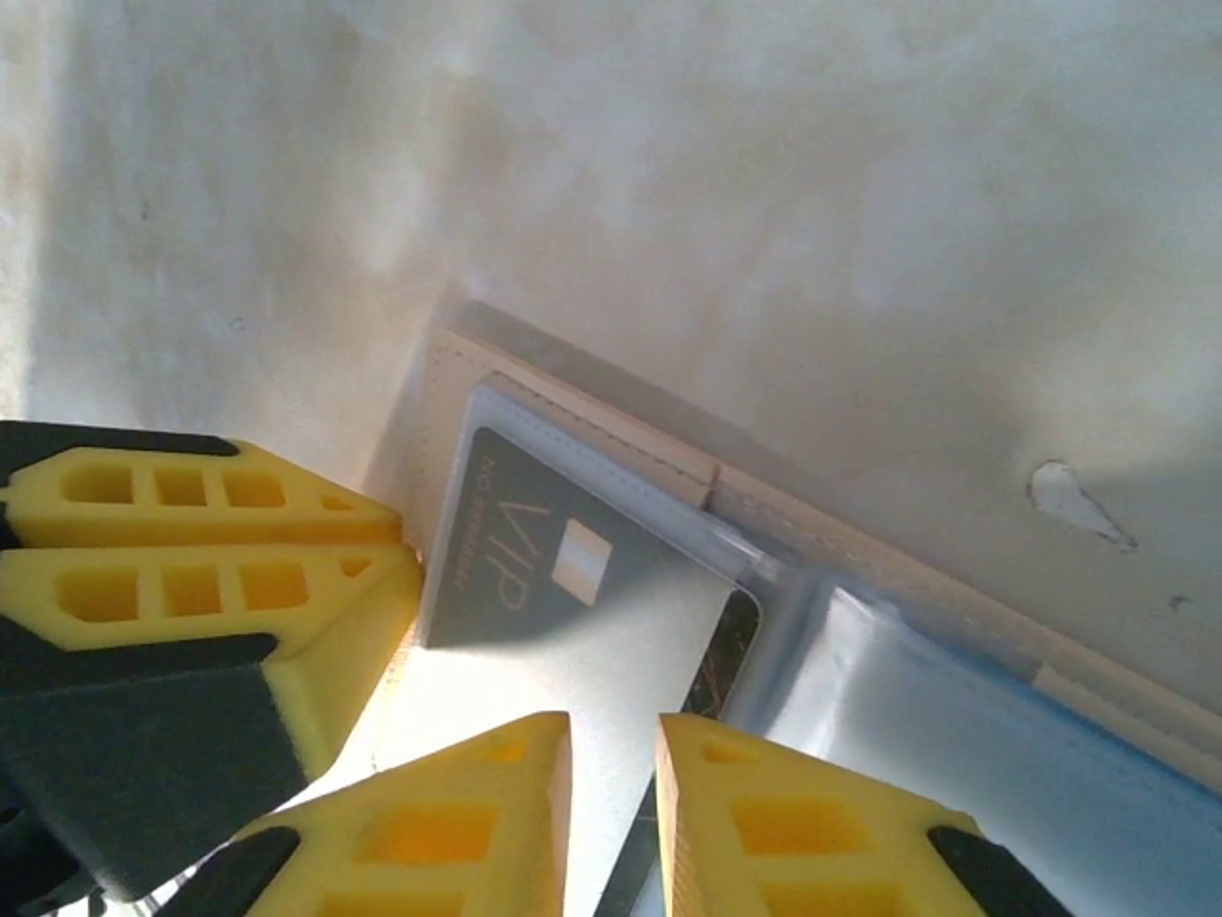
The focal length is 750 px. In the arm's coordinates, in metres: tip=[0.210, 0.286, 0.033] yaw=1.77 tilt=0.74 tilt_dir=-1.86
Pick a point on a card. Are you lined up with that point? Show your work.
Card: pixel (554, 564)
Going straight down, the gripper lands at: (665, 719)
Error right in the image ~ -0.020 m
Error up in the image ~ 0.018 m
Image right, in the arm's axes = (cos(yaw), sin(yaw)) = (cos(1.77), sin(1.77)) = (-0.198, 0.980)
Image up, in the arm's axes = (-sin(yaw), cos(yaw)) = (-0.980, -0.198)
Move = error right * image right + error up * image up = -0.020 * (-0.198, 0.980) + 0.018 * (-0.980, -0.198) = (-0.014, -0.023) m
Goal = tip + move = (0.210, 0.286) + (-0.014, -0.023) = (0.196, 0.263) m
Length of the move = sqrt((-0.014)**2 + (-0.023)**2) = 0.027 m
Lined up (within 0.02 m)? 0.027 >= 0.02, so no
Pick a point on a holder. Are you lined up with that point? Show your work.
Holder: pixel (436, 421)
Going straight down, the gripper lands at: (665, 719)
Error right in the image ~ -0.060 m
Error up in the image ~ 0.038 m
Image right, in the arm's axes = (cos(yaw), sin(yaw)) = (cos(1.77), sin(1.77)) = (-0.198, 0.980)
Image up, in the arm's axes = (-sin(yaw), cos(yaw)) = (-0.980, -0.198)
Move = error right * image right + error up * image up = -0.060 * (-0.198, 0.980) + 0.038 * (-0.980, -0.198) = (-0.025, -0.066) m
Goal = tip + move = (0.210, 0.286) + (-0.025, -0.066) = (0.185, 0.220) m
Length of the move = sqrt((-0.025)**2 + (-0.066)**2) = 0.071 m
Lined up (within 0.02 m)? 0.071 >= 0.02, so no
